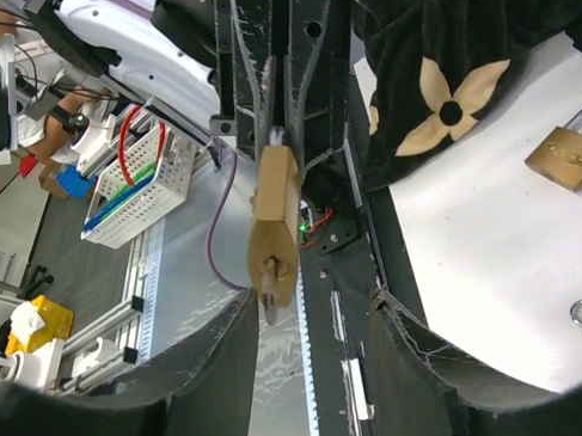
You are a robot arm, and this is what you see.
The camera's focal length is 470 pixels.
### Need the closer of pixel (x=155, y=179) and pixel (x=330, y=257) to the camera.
pixel (x=330, y=257)

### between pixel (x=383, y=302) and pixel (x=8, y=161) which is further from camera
pixel (x=8, y=161)

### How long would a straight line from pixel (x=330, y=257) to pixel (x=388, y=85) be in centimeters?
roughly 23.3 centimetres

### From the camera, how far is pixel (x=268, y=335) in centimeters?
roughly 64.0 centimetres

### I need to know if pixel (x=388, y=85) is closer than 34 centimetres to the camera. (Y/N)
N

